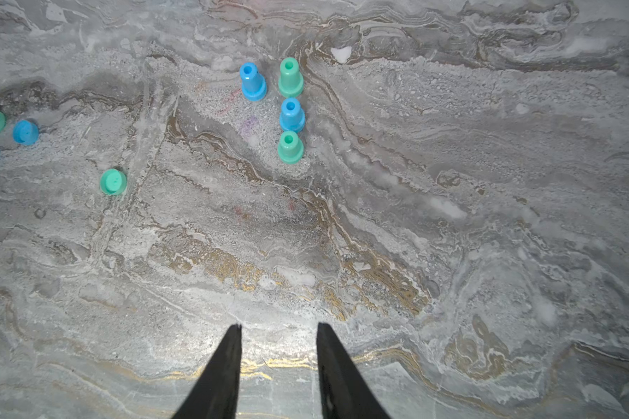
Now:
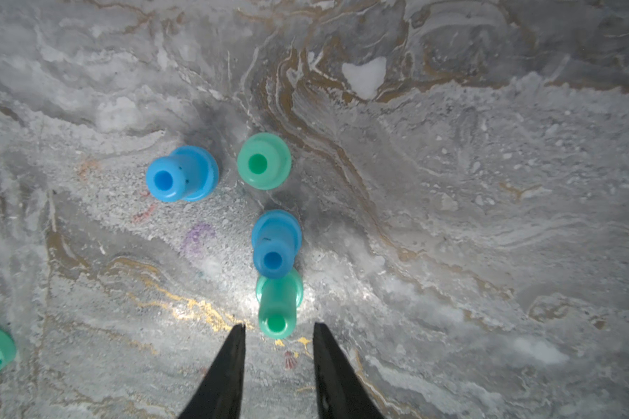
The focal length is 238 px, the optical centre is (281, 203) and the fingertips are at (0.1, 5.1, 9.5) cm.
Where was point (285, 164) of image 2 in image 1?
[300, 84]
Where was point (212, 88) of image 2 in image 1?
[269, 54]
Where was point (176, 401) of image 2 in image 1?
[214, 230]
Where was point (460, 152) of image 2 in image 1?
[388, 89]
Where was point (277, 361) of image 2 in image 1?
[283, 204]
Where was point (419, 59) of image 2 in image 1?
[366, 48]
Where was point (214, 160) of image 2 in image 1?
[265, 84]
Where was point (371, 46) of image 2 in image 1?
[344, 41]
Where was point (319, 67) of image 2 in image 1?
[320, 49]
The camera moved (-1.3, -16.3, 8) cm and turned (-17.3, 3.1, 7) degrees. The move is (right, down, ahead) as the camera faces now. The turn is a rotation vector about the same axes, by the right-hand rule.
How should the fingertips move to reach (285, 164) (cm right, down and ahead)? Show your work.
Match in image 1: (300, 84)
Lens distortion: small, but non-square pixels can throw off triangulation
Depth by eye: about 11.2 cm
Right of the camera = (x - centre x) * depth / focal length = (285 - 281) * 11.2 / 238 = 0.2 cm
Down from the camera = (y - centre y) * depth / focal length = (164 - 203) * 11.2 / 238 = -1.8 cm
Offset = (right, down, depth) - fingertips = (0.2, -1.8, 11.2) - (0.1, 5.1, 9.5) = (0.1, -6.9, 1.7) cm
Would the fingertips close on that exact spot? no
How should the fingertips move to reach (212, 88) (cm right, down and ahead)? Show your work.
Match in image 1: (269, 54)
Lens distortion: small, but non-square pixels can throw off triangulation
Depth by eye: about 12.2 cm
Right of the camera: about -3.5 cm
Down from the camera: about -5.5 cm
Offset = (right, down, depth) - fingertips = (-3.5, -5.5, 12.2) - (0.1, 5.1, 9.5) = (-3.6, -10.6, 2.7) cm
Would the fingertips close on that exact spot? no
